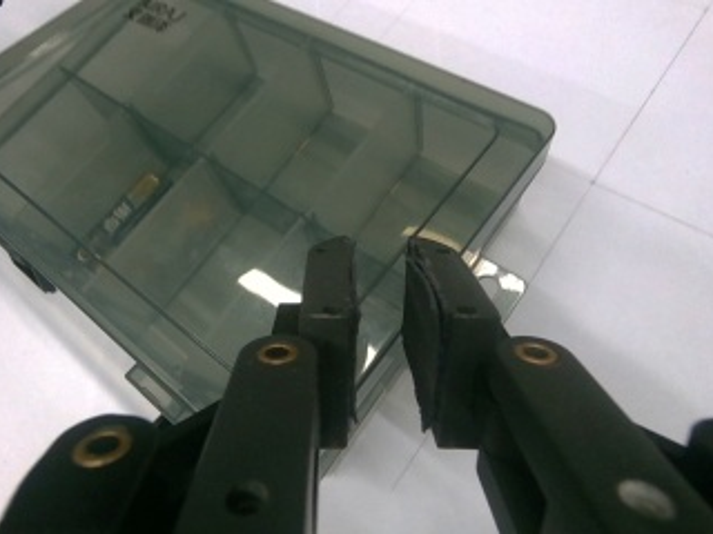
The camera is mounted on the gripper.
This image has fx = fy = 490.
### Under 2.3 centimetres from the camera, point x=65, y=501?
no

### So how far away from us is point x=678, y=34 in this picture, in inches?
8.3 inches

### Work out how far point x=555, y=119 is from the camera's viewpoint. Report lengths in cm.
20.6 centimetres

